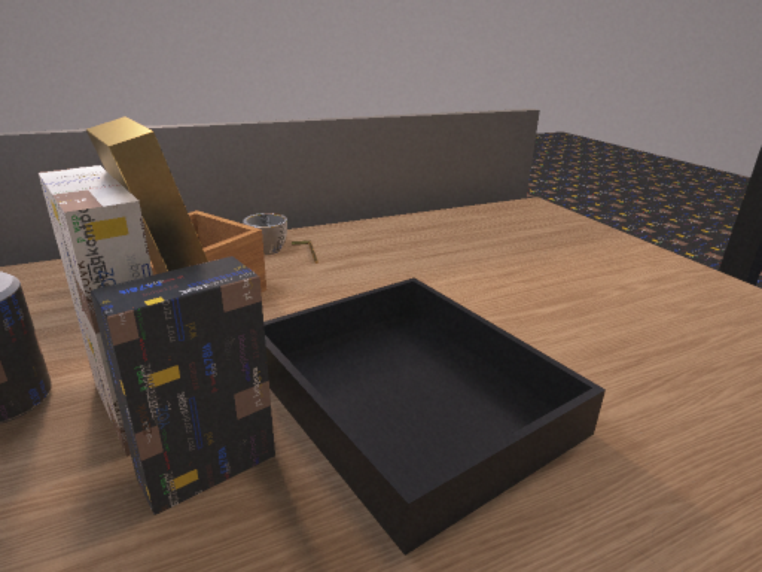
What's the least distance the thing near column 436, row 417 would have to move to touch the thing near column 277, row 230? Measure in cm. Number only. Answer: 23.8
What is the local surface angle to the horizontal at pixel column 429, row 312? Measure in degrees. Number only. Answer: 89
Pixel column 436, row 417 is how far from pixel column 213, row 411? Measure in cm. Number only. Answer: 18.4
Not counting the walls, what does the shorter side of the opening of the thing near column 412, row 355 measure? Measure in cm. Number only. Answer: 18.5
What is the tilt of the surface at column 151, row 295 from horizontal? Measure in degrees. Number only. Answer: 1
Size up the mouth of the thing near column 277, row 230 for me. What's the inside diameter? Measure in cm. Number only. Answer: 5.4
